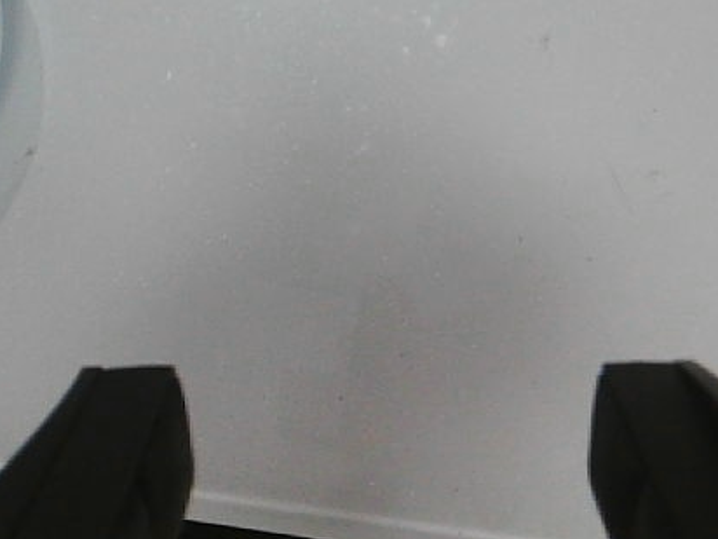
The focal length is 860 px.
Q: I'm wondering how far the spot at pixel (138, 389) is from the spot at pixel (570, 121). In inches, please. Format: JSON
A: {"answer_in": 9.4}
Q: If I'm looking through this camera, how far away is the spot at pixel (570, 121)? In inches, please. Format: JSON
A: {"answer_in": 12.1}
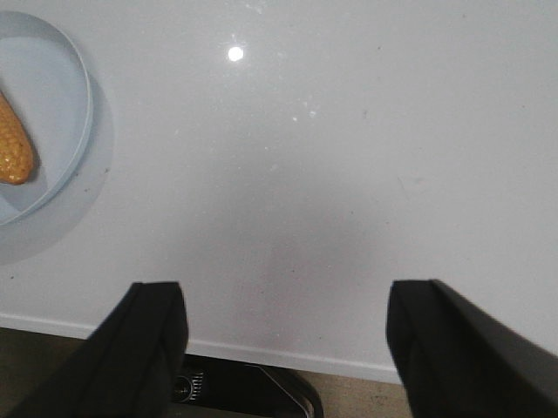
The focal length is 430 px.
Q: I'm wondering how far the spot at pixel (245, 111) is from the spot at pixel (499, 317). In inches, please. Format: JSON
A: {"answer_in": 8.9}
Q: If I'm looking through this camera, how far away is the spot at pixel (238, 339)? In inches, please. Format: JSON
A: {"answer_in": 11.6}
